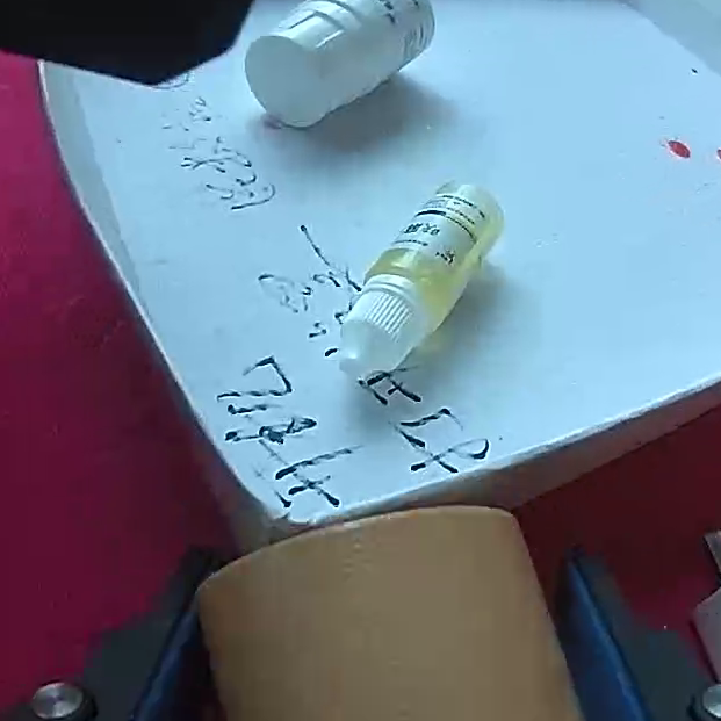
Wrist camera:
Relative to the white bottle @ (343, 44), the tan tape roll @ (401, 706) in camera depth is closer.
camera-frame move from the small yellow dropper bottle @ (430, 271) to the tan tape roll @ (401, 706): 0.7 cm left, 6.2 cm down and 7.8 cm back
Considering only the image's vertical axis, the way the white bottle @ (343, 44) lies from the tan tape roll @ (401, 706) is up.
